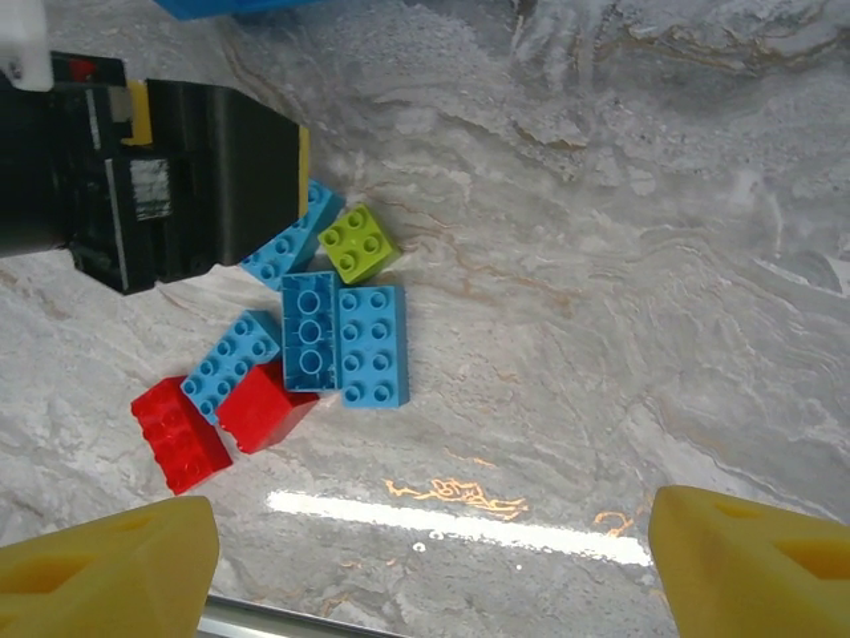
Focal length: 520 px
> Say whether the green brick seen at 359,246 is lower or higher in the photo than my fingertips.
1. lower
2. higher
2
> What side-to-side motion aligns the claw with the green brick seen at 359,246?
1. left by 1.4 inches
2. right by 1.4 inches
1
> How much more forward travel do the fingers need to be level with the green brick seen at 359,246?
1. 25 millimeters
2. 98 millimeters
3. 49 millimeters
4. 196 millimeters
4
